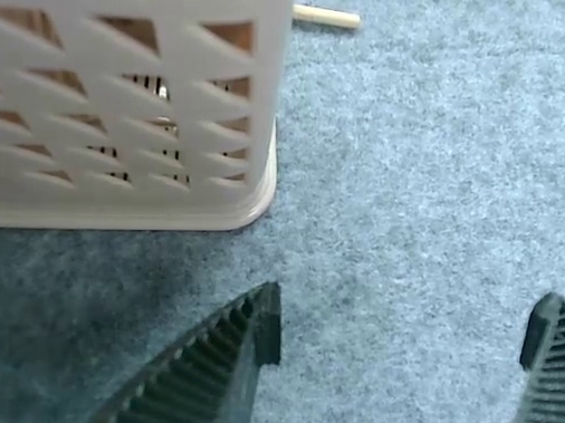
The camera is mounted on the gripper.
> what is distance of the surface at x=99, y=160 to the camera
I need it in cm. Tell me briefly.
Maybe 13.2 cm.
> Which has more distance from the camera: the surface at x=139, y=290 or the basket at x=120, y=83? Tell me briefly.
My answer is the surface at x=139, y=290.
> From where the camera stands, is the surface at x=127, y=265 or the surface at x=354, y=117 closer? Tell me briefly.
I'd say the surface at x=127, y=265.
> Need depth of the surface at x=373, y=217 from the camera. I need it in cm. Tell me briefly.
I'd estimate 18.2 cm.
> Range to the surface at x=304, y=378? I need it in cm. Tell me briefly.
Somewhere near 16.2 cm.
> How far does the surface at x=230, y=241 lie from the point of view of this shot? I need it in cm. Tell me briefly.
Estimated at 17.4 cm.
